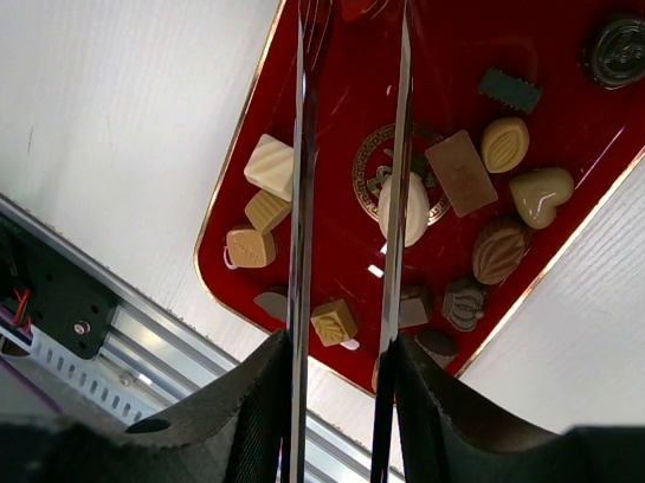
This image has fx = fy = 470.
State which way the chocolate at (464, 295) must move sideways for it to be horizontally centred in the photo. left
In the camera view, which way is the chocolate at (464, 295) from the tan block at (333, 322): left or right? right
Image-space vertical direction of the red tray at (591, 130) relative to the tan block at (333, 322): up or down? up
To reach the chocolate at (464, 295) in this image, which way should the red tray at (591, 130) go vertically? down
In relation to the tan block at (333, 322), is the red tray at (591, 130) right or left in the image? right
